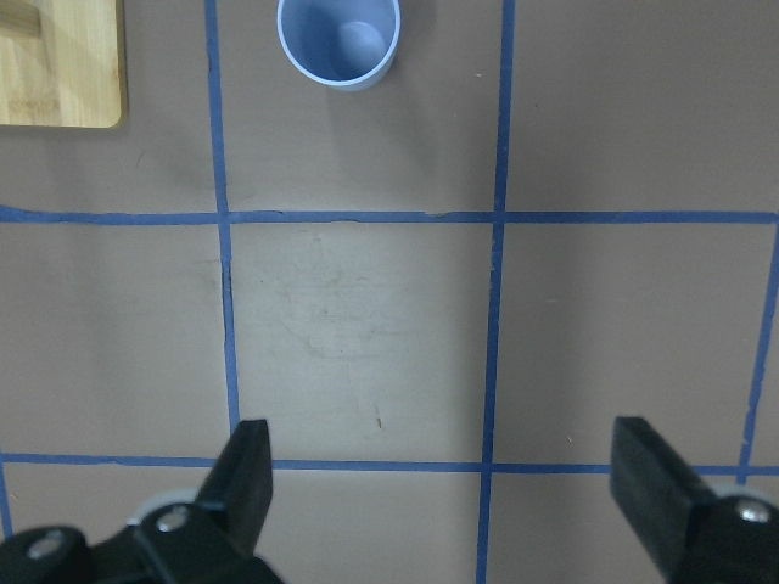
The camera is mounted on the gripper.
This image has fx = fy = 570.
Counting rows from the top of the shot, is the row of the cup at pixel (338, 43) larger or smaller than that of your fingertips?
smaller
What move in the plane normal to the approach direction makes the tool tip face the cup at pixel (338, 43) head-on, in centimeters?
left: 6.8 centimetres and up: 17.2 centimetres
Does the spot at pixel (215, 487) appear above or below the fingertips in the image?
below
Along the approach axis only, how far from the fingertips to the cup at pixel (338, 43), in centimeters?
approximately 34.2 centimetres
